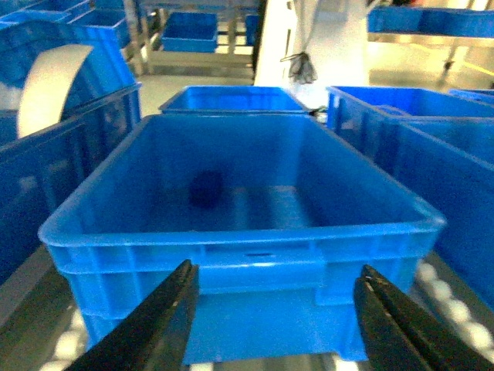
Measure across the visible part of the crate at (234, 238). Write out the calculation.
Real size ≈ 30.5 cm
Opposite edges: (40, 238), (435, 238)
Apparent size = 435 - 40 = 395 px
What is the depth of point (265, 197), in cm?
64.0
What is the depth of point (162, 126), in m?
0.598
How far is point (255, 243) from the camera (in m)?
0.234
